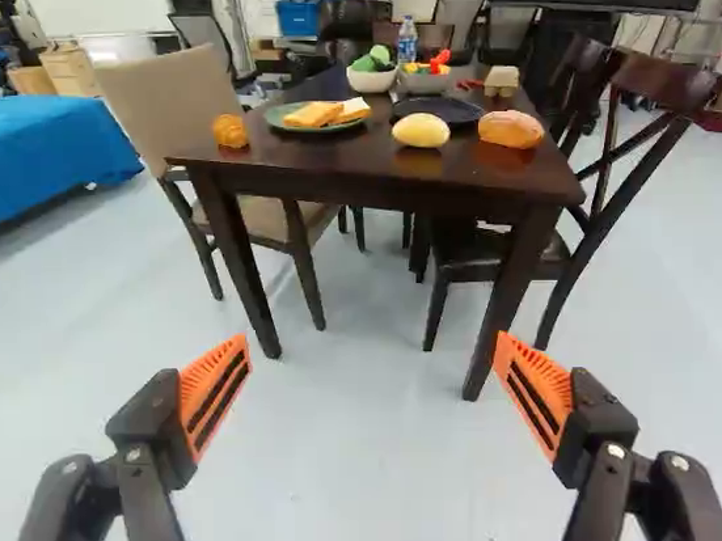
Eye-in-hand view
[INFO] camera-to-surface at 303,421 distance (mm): 928
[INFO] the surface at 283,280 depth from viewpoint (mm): 1406
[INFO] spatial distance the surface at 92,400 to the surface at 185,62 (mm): 1113
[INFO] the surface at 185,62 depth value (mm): 989
